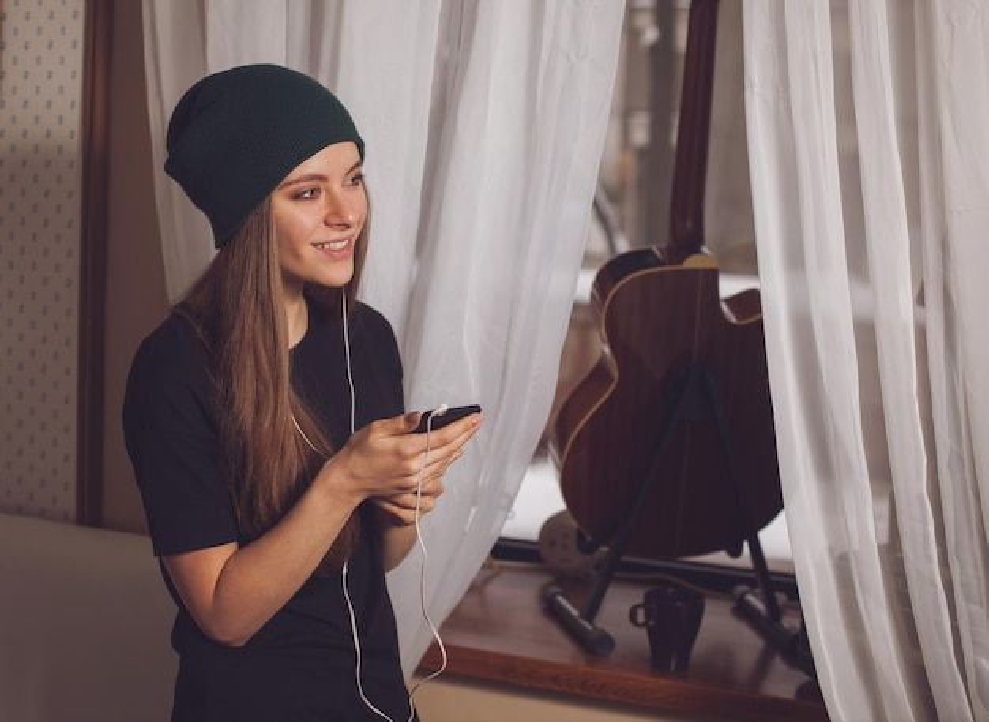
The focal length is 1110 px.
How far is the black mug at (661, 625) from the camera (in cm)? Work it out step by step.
Edges: (666, 585), (666, 673)
Real size ≈ 13.4 cm
Size in pixels = 673 - 585 = 88 px
Distance = focal length * real size / size in pixels = 1110 * 13.4 / 88 = 169.0 cm
